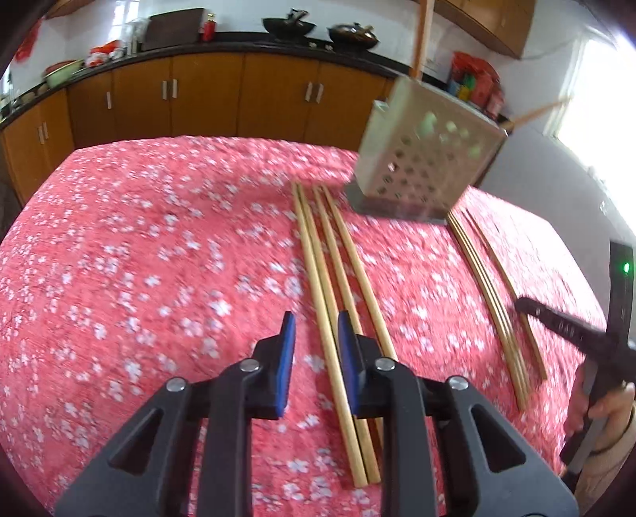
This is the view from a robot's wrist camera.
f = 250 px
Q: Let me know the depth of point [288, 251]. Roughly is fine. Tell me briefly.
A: Around 19 cm.
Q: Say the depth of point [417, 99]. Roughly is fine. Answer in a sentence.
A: That's 15 cm.
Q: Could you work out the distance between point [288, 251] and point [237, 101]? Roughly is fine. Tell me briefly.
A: Around 121 cm, point to point.
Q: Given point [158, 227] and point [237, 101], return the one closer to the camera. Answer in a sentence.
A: Point [158, 227] is the nearer one.
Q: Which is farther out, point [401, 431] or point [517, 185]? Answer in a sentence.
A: Point [517, 185] is the more distant one.
